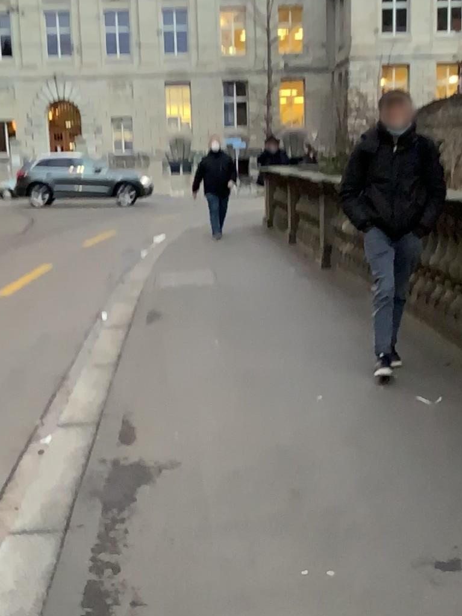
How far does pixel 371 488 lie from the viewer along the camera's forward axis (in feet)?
13.1

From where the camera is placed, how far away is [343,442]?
178 inches

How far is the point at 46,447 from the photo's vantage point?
16.0ft

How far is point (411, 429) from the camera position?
4661 millimetres

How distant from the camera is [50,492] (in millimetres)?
4235

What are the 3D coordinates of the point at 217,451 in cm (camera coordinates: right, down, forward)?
(-6, 69, 451)

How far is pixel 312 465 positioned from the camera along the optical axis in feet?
14.0

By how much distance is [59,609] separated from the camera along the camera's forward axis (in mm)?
3115

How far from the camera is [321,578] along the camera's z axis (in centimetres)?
323

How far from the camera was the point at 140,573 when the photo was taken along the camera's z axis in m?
3.34
